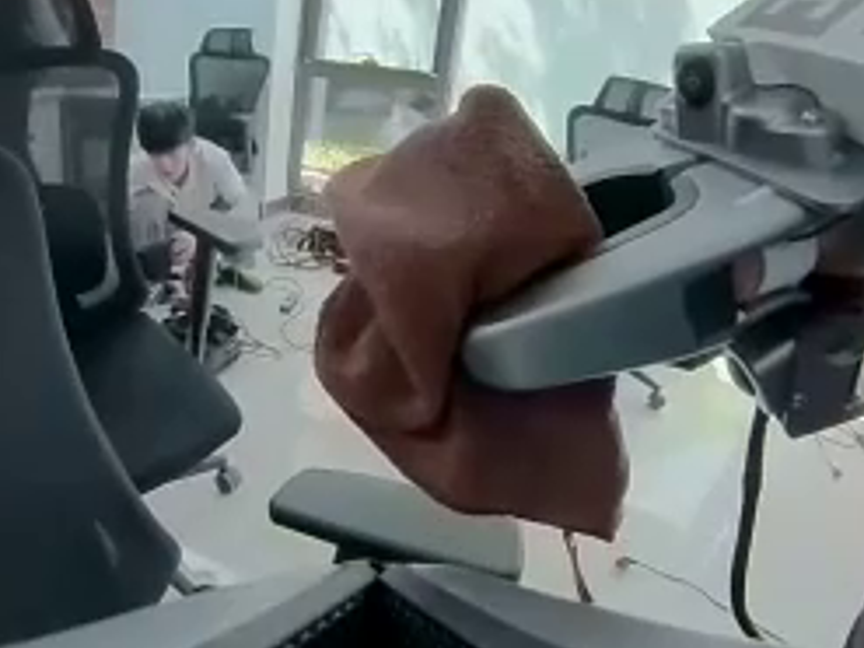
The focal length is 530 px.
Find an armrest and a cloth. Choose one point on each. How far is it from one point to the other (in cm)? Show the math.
Armrest: pixel (397, 523), depth ≈ 46.8 cm
Cloth: pixel (449, 320), depth ≈ 13.8 cm
Gap in the image plane ≈ 19.3 cm
Depth gap = 46.8 - 13.8 = 33.0 cm
Total distance = √(gap in the image plane² + depth gap²) = √(19.3² + 33.0²) = 38.2 cm
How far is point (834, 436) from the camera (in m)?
1.82
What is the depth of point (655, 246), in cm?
13.6
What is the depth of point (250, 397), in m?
1.73
